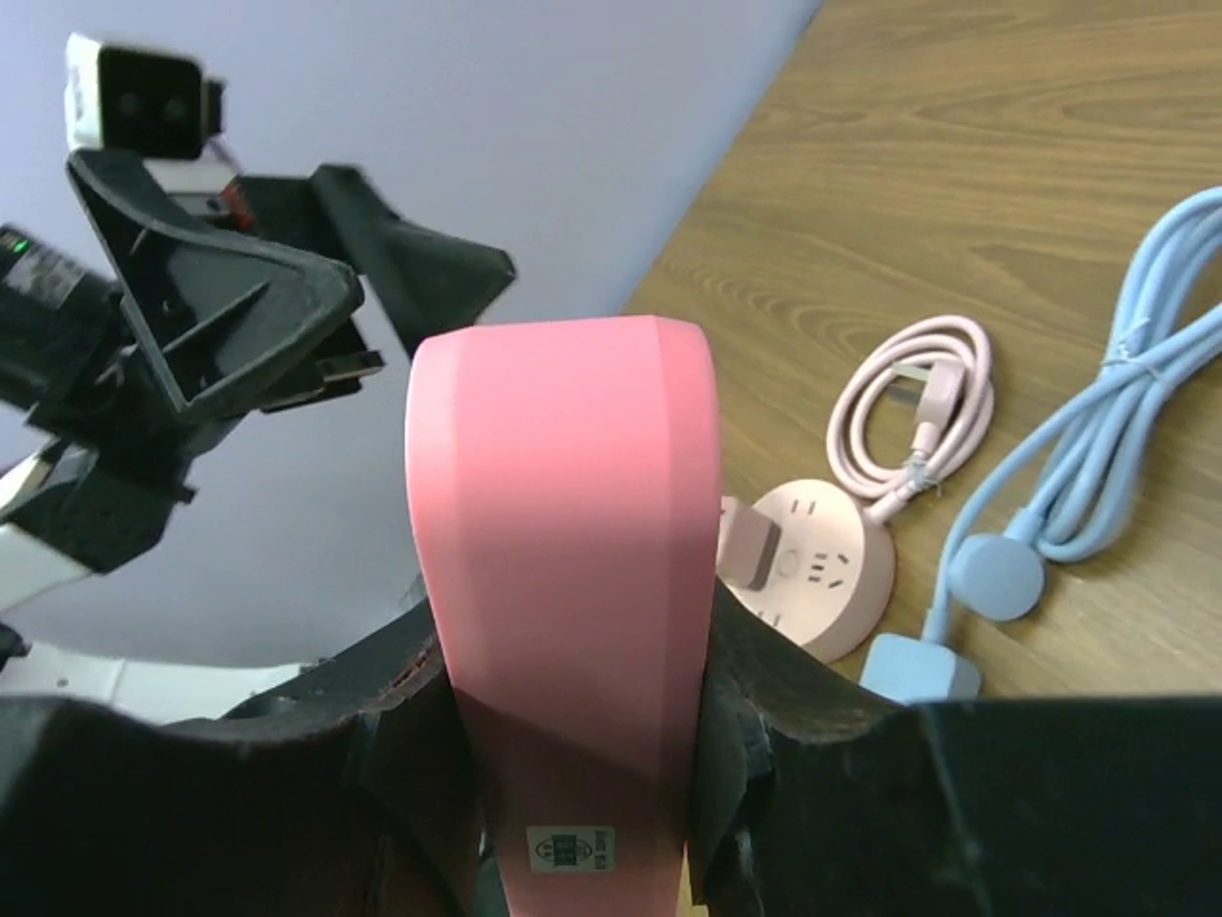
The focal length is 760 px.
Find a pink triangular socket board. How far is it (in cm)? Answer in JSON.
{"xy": [566, 449], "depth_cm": 7.4}
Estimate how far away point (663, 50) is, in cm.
73.6
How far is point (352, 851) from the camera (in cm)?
6.3
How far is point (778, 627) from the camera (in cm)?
39.9
